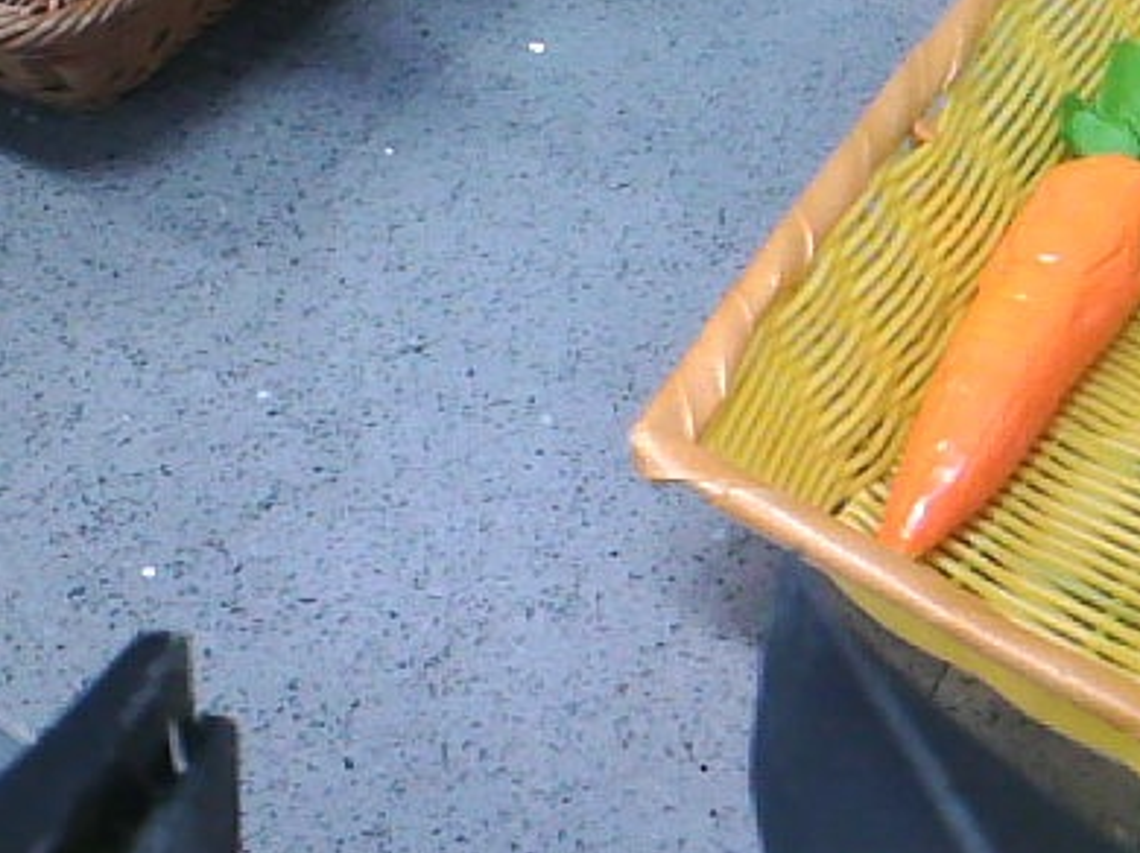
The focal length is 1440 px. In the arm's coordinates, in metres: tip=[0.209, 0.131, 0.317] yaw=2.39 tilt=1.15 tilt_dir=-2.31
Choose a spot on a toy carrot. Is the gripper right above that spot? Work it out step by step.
Toy carrot: at (1071, 264)
Going straight down, the gripper lands: below the image
Gap right in the image ≈ 0.148 m
Gap up in the image ≈ 0.215 m
Image right, in the arm's axes = (cos(yaw), sin(yaw)) = (cos(2.39), sin(2.39)) = (-0.731, 0.683)
Image up, in the arm's axes = (-sin(yaw), cos(yaw)) = (-0.683, -0.731)
Move = gap right · image right + gap up · image up = 0.148 · (-0.731, 0.683) + 0.215 · (-0.683, -0.731) = (-0.255, -0.056) m
Target = tip + move = (0.209, 0.131) + (-0.255, -0.056) = (-0.046, 0.075) m
Length of the move = √((-0.255)² + (-0.056)²) = 0.261 m
Lined up (within 0.02 m)? 0.261 ≥ 0.02, so no
